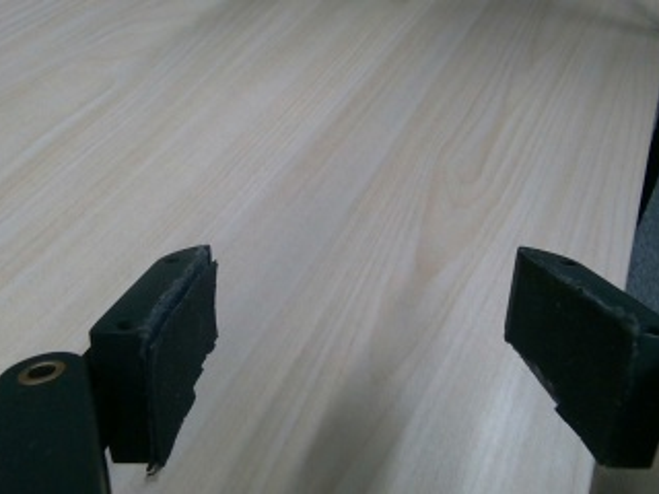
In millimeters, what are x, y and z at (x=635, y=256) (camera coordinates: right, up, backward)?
(660, -20, -968)

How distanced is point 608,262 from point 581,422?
119 mm

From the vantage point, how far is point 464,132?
0.673ft

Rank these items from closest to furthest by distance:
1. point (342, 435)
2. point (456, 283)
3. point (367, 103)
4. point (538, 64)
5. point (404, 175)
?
point (342, 435)
point (456, 283)
point (404, 175)
point (367, 103)
point (538, 64)

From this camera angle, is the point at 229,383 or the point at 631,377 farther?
the point at 229,383

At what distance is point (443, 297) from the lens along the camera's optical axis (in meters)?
0.159

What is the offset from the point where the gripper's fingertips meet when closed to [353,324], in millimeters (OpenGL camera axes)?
(0, -18, -37)

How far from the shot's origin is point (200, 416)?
13.0 cm

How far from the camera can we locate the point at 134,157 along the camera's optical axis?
0.179 meters

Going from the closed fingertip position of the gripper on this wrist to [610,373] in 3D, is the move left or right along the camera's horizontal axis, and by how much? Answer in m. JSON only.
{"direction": "right", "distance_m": 0.037}

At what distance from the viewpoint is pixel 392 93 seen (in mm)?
215

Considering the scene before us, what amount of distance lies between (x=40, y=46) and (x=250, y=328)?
0.177 metres

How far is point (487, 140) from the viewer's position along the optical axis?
20.4cm

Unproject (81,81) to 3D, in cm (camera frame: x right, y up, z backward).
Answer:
(-11.2, 7.5, -19.9)

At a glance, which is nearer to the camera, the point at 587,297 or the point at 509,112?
the point at 587,297

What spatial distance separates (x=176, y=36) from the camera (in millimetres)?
223

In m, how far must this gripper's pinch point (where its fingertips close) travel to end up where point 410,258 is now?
0.057

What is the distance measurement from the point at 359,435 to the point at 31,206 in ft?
0.464

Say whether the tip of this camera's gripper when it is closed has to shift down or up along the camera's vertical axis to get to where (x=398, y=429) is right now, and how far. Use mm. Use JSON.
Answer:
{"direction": "down", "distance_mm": 47}

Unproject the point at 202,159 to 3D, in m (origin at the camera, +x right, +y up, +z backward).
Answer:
(-0.052, 0.036, -0.182)

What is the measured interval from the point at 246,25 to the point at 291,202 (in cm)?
11.8

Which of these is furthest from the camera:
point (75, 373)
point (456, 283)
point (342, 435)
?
point (456, 283)

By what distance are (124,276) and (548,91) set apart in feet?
0.709

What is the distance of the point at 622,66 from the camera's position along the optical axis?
0.805 feet

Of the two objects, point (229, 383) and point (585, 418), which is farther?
point (229, 383)

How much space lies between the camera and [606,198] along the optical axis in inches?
7.55

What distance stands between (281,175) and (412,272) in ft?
0.215
